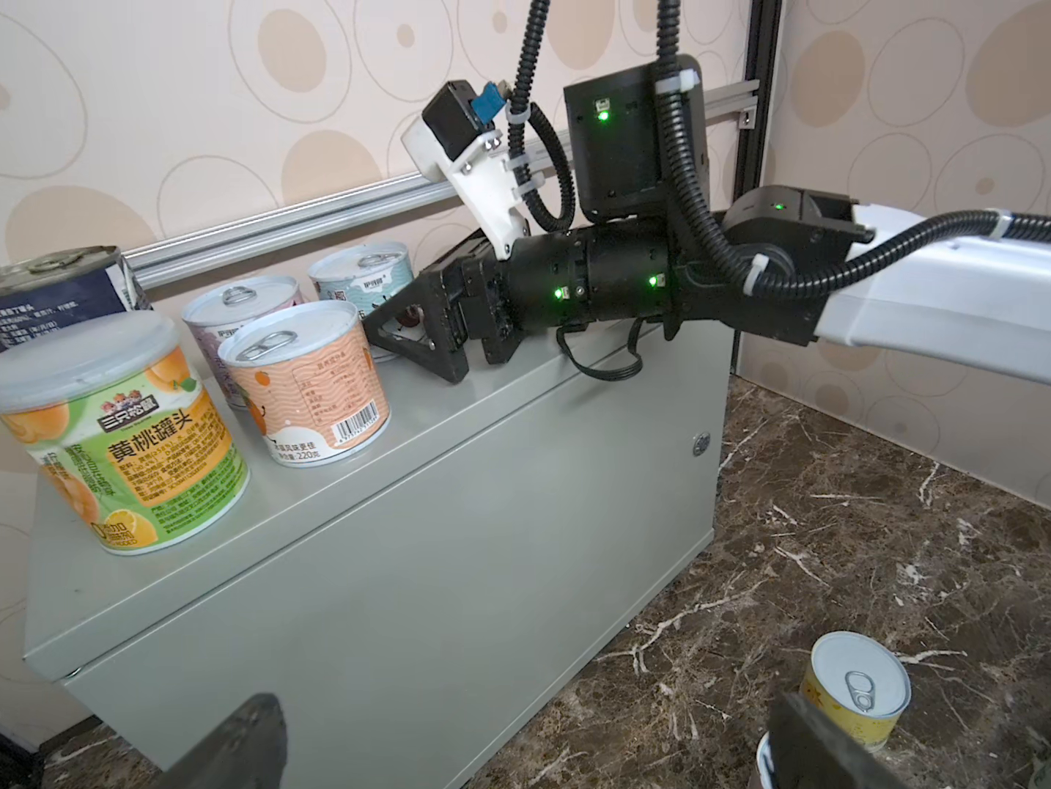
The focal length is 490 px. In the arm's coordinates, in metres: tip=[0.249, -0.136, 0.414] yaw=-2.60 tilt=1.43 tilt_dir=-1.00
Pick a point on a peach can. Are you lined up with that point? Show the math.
Peach can: pixel (297, 358)
Going straight down, the gripper lands: below the image
Offset right in the image: about -0.114 m
Offset up in the image: about 0.176 m
Image right, in the arm's axes = (cos(yaw), sin(yaw)) = (cos(-2.60), sin(-2.60)) = (-0.857, -0.516)
Image up, in the arm's axes = (-sin(yaw), cos(yaw)) = (0.516, -0.857)
Move = offset right * image right + offset up * image up = -0.114 * (-0.857, -0.516) + 0.176 * (0.516, -0.857) = (0.189, -0.092) m
New position = tip + move = (0.249, -0.136) + (0.189, -0.092) = (0.438, -0.228) m
Distance to move = sqrt(0.189^2 + (-0.092)^2) = 0.210 m
Lined up (within 0.02 m)? 0.210 >= 0.02, so no
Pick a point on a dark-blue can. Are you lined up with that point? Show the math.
Dark-blue can: pixel (62, 288)
Going straight down, the gripper lands: below the image
Offset right in the image: about -0.226 m
Offset up in the image: about 0.196 m
Image right, in the arm's axes = (cos(yaw), sin(yaw)) = (cos(-2.60), sin(-2.60)) = (-0.857, -0.516)
Image up, in the arm's axes = (-sin(yaw), cos(yaw)) = (0.516, -0.857)
Move = offset right * image right + offset up * image up = -0.226 * (-0.857, -0.516) + 0.196 * (0.516, -0.857) = (0.295, -0.051) m
New position = tip + move = (0.249, -0.136) + (0.295, -0.051) = (0.544, -0.187) m
Distance to move = sqrt(0.295^2 + (-0.051)^2) = 0.299 m
Lined up (within 0.02 m)? 0.299 >= 0.02, so no
